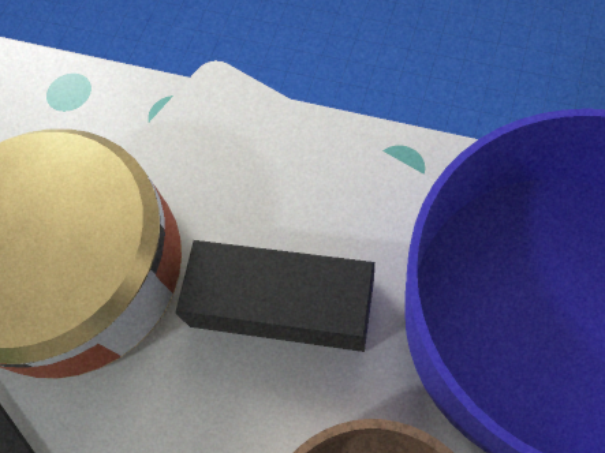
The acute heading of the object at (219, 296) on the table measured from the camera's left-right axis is 10°.
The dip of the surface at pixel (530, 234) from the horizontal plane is 0°.
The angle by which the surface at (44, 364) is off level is 89°.
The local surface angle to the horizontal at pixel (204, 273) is 0°.
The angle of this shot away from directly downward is 25°.
